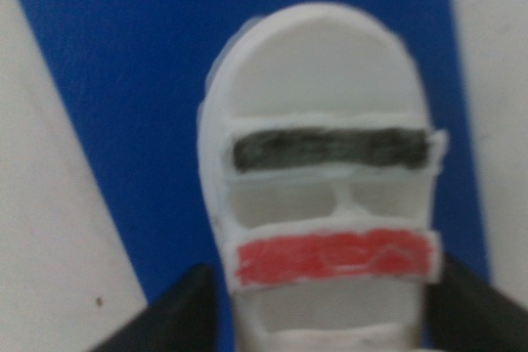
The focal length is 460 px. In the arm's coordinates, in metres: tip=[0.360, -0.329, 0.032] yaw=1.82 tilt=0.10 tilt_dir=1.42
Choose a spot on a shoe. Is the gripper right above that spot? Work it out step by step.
Shoe: pixel (323, 118)
Where the gripper would land: (333, 288)
Error right in the image ~ -0.001 m
Error up in the image ~ 0.046 m
Image right, in the arm's axes = (cos(yaw), sin(yaw)) = (cos(1.82), sin(1.82)) = (-0.247, 0.969)
Image up, in the arm's axes = (-sin(yaw), cos(yaw)) = (-0.969, -0.247)
Move = error right * image right + error up * image up = -0.001 * (-0.247, 0.969) + 0.046 * (-0.969, -0.247) = (-0.044, -0.012) m
New position = tip + move = (0.360, -0.329) + (-0.044, -0.012) = (0.316, -0.341) m
Distance to move = sqrt((-0.044)**2 + (-0.012)**2) = 0.046 m
Lined up (within 0.02 m)? 0.046 >= 0.02, so no
